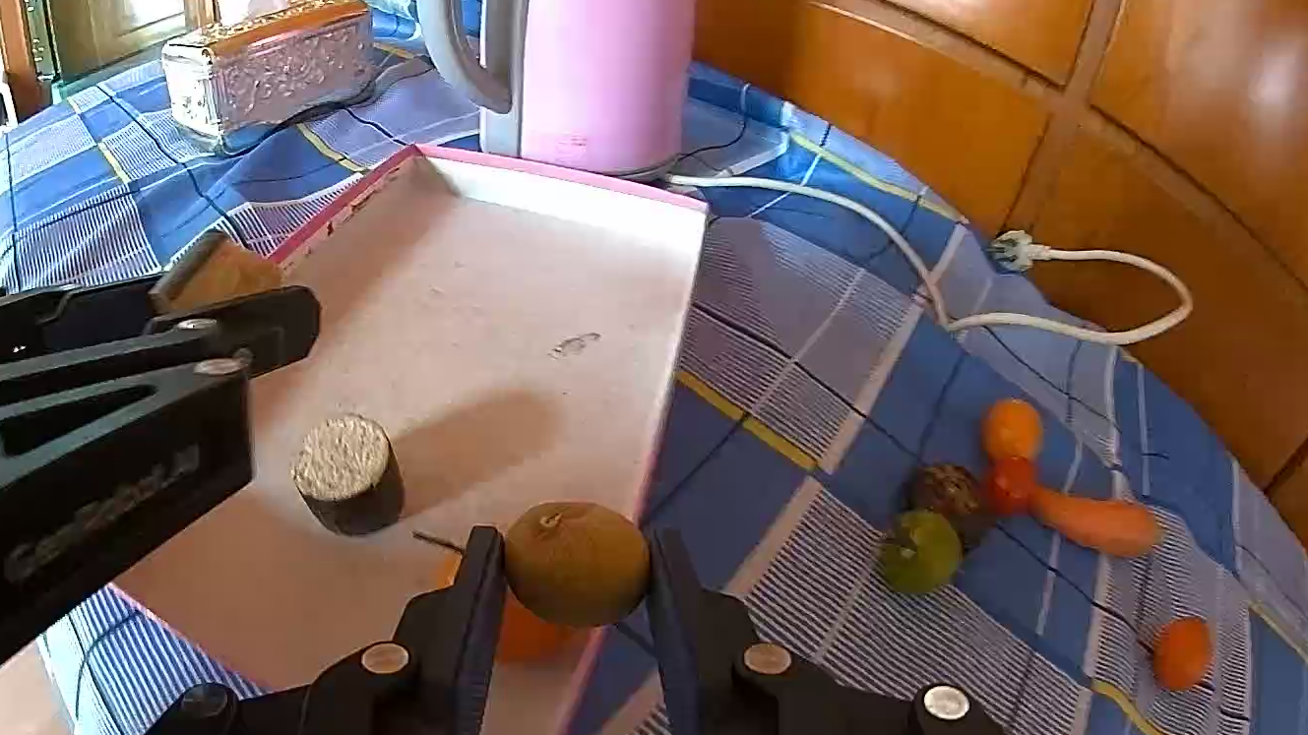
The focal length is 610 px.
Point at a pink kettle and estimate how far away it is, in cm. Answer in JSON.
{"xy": [589, 3], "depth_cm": 29.1}
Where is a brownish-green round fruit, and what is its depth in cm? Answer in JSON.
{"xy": [578, 563], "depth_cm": 10.7}
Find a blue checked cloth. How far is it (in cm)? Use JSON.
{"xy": [819, 385], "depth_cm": 27.0}
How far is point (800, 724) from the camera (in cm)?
6.4
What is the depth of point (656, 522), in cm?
21.0
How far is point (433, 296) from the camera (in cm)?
28.4
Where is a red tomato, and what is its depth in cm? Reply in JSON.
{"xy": [1010, 483], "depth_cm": 22.5}
